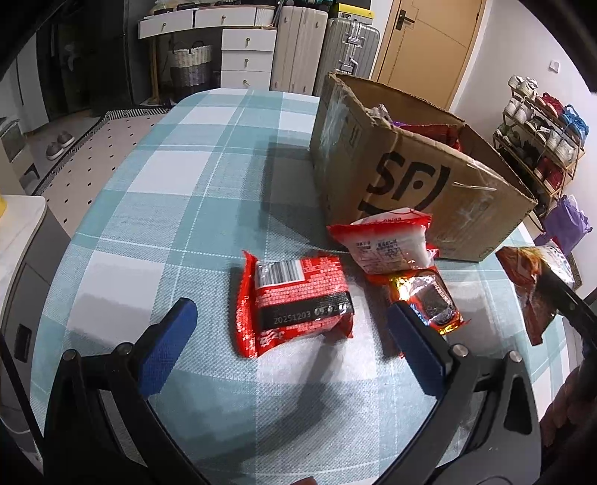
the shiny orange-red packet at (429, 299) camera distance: 13.5 centimetres
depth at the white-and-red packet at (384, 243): 12.7 centimetres
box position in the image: (403, 175)
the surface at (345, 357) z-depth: 13.1 centimetres
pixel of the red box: Not in view
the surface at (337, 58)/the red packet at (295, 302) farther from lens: The surface at (337, 58)
